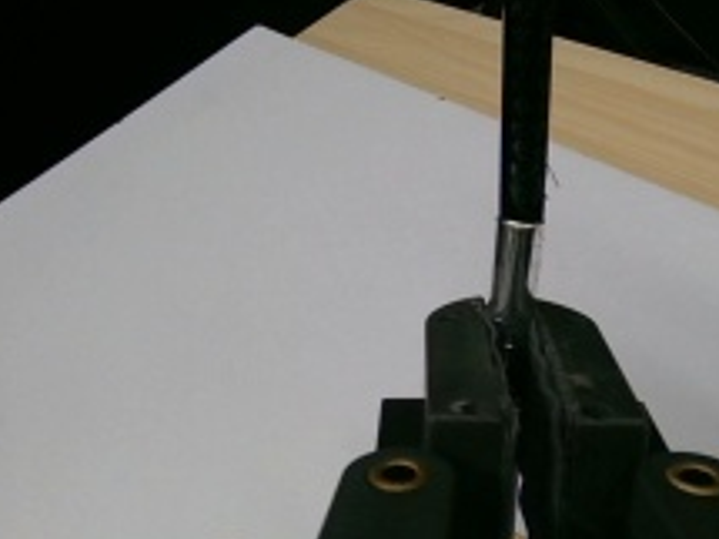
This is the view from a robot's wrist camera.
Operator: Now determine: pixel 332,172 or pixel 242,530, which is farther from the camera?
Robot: pixel 332,172
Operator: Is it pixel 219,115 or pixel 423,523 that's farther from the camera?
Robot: pixel 219,115
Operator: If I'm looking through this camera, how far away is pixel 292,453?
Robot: 11.0 in
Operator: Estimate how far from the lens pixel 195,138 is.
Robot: 18.3 in
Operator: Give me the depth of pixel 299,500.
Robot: 10.4 in
